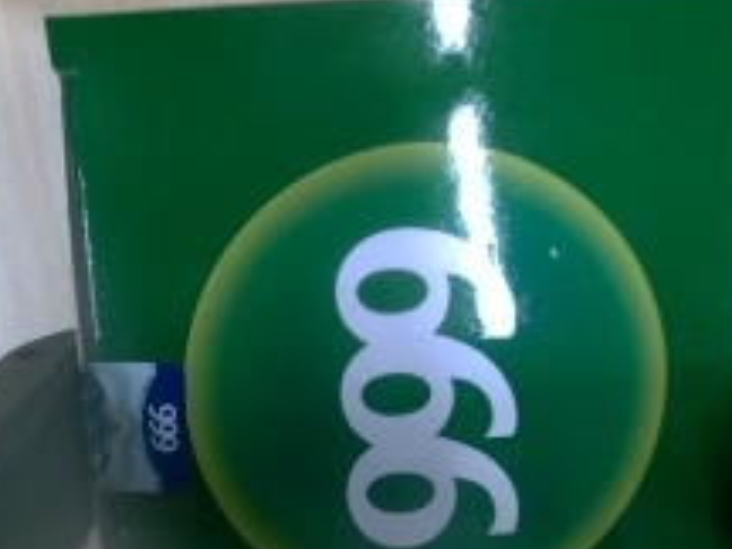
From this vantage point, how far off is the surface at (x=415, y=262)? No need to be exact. about 77 millimeters
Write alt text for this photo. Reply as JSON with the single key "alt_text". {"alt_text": "Close-up of a glossy green package with large pale numerals in a circle, turned sideways, with a bright reflection across it."}
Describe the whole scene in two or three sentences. A shiny green box fills most of the view, with large pale digits inside a yellow-green ringed circle and a small blue and white label at its left edge. Bright light reflects in a streak down its surface. A pale, wood-like surface and a dark grey object show along the left side.
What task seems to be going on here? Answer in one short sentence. The gripper seems to be approaching or handling a box, though the exact task isn't clear.
